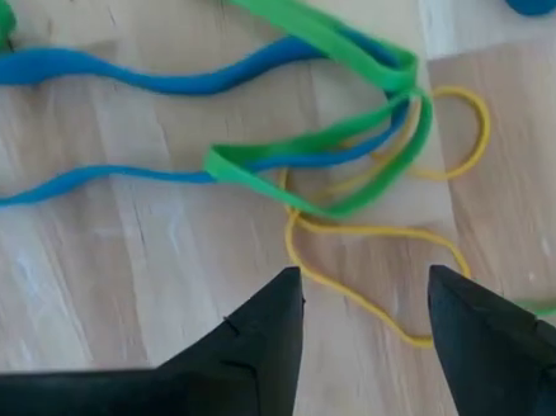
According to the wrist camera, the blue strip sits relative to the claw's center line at 56 mm up.
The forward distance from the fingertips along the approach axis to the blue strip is 31 mm.
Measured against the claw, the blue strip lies left.
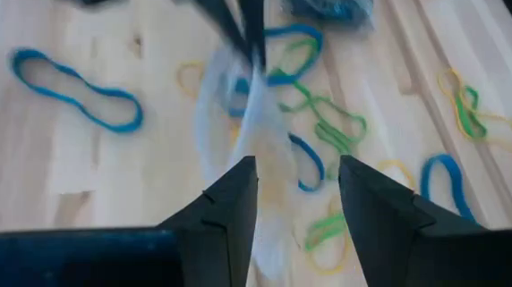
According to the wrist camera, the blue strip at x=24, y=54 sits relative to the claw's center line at 16 mm up.
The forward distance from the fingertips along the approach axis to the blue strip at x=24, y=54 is 238 mm.
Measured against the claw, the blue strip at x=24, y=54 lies left.
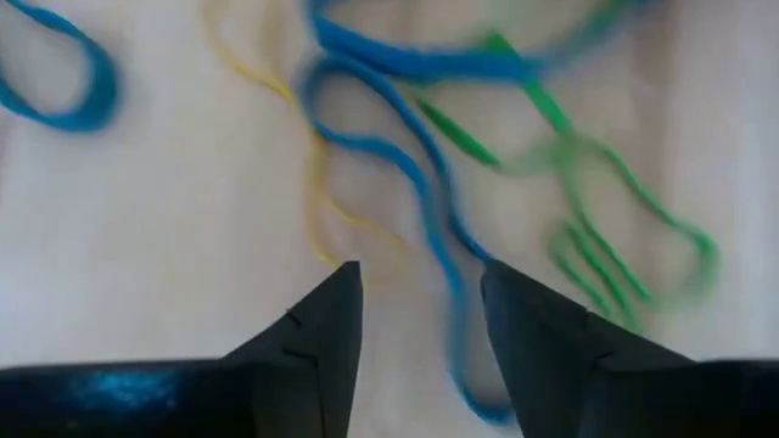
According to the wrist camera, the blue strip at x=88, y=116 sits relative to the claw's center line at 38 mm up.
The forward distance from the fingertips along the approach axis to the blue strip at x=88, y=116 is 73 mm.
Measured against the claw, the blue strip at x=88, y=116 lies left.
